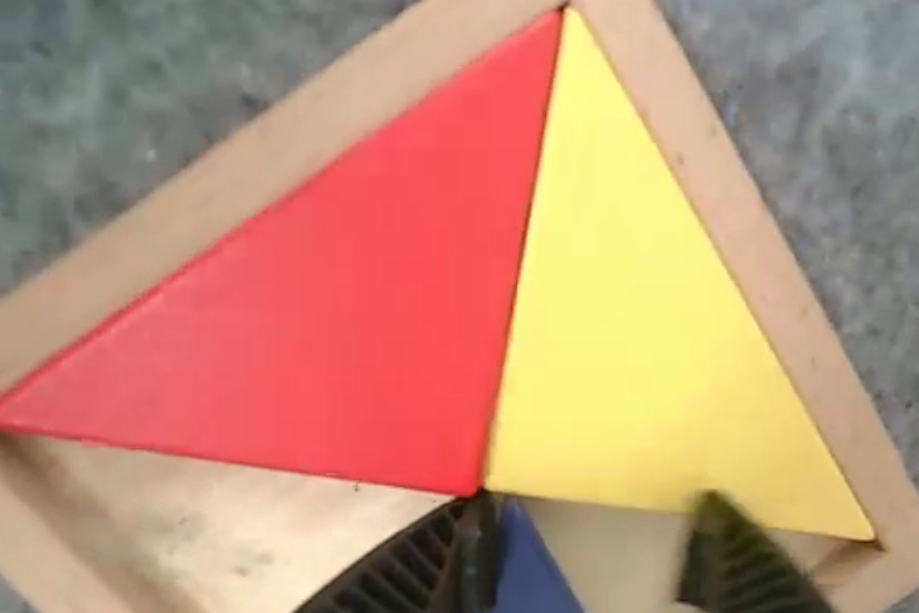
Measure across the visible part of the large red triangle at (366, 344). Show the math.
Physical size ≈ 4.9 cm
Edge pixels: (271, 208), (469, 491)
Size in the image = sqrt((469 - 271)^2 + (491 - 208)^2) = 345 px
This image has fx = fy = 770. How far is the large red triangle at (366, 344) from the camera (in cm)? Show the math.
Depth = focal length * physical size / size in the image = 770 * 4.9 / 345 = 10.9 cm
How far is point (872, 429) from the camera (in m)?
0.129
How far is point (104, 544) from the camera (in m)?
0.120
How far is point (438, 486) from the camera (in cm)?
11.6
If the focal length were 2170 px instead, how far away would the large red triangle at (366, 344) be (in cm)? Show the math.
Depth = focal length * physical size / size in the image = 2170 * 4.9 / 345 = 30.8 cm
